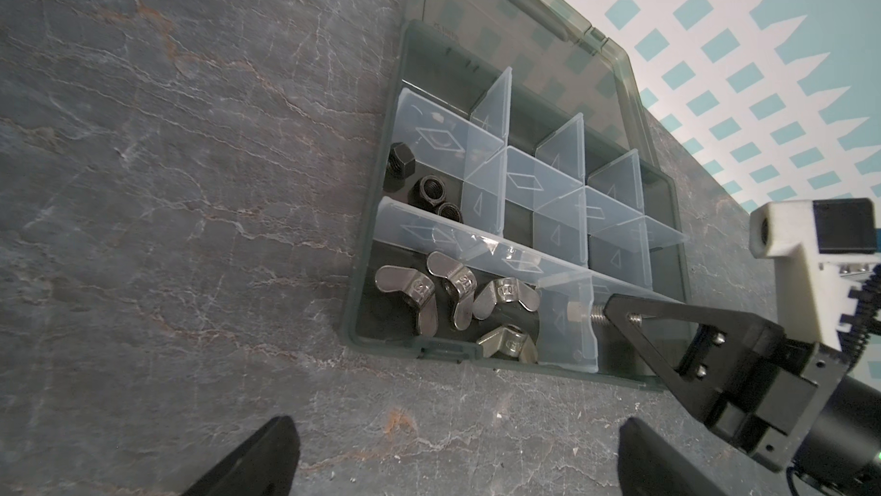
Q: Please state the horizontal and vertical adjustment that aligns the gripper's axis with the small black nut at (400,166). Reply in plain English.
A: In the gripper frame, pointing the fingers straight at the small black nut at (400,166) calls for a shift of 32 mm to the left and 39 mm up.
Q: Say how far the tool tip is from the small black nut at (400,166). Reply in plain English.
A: From the fingertips, the distance to the small black nut at (400,166) comes to 162 mm.
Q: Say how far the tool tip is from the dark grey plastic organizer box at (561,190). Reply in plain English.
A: From the fingertips, the distance to the dark grey plastic organizer box at (561,190) comes to 204 mm.
